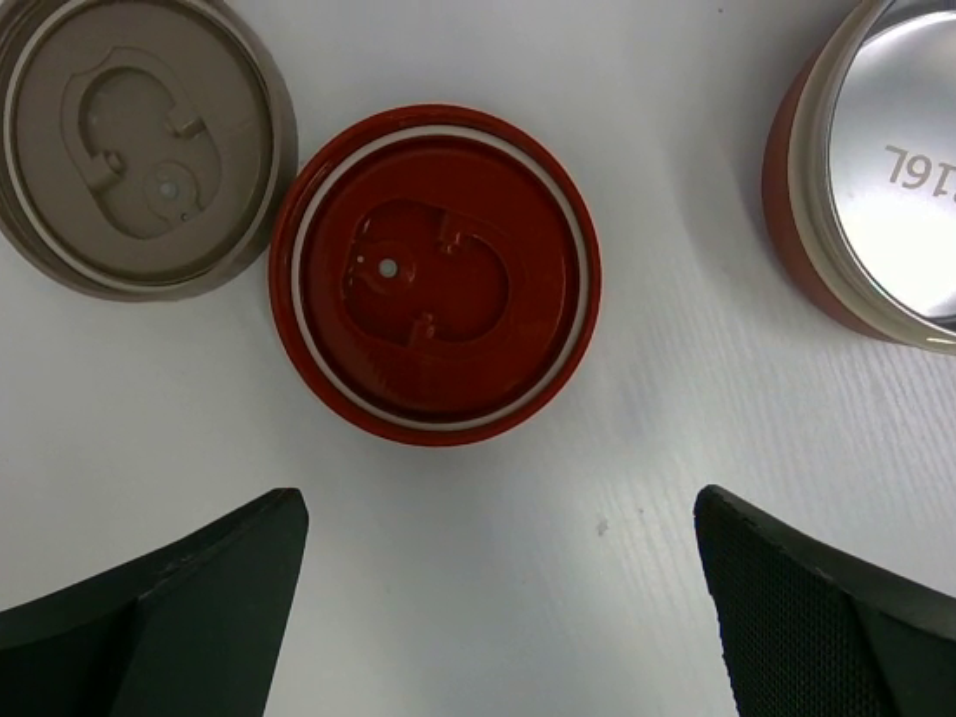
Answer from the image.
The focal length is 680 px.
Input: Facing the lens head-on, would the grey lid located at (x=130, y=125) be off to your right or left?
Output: right
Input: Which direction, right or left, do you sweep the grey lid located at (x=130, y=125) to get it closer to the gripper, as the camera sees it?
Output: right
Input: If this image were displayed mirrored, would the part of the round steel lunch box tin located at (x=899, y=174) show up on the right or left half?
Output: left
